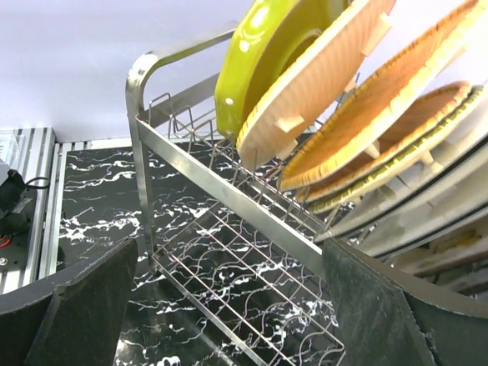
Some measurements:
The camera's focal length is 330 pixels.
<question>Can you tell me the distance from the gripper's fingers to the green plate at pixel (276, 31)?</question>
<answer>19.2 cm</answer>
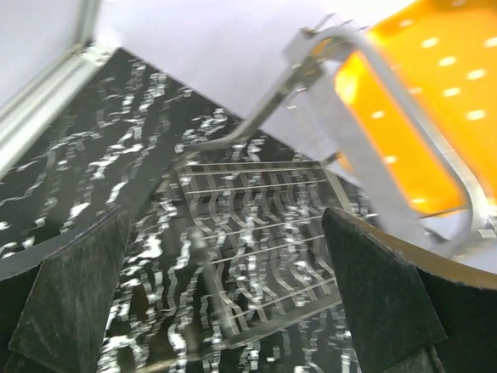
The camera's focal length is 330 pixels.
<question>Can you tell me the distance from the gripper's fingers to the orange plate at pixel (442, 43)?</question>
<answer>27.7 cm</answer>
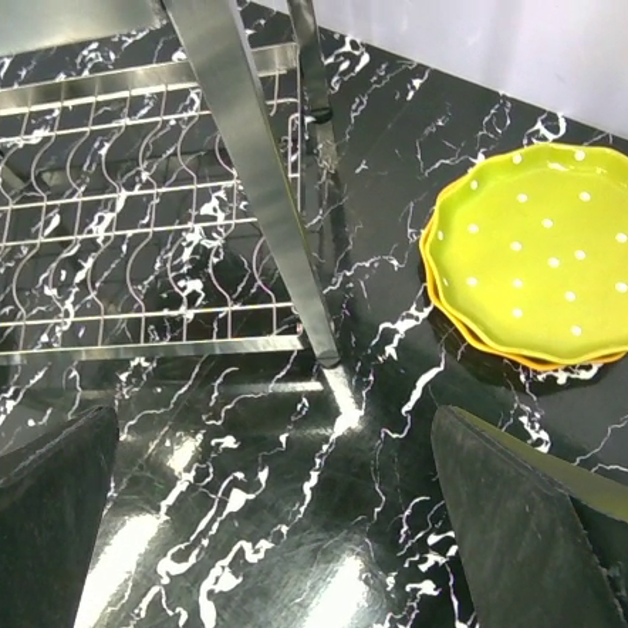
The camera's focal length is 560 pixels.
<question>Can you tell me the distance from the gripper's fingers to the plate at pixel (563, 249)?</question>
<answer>37.8 cm</answer>
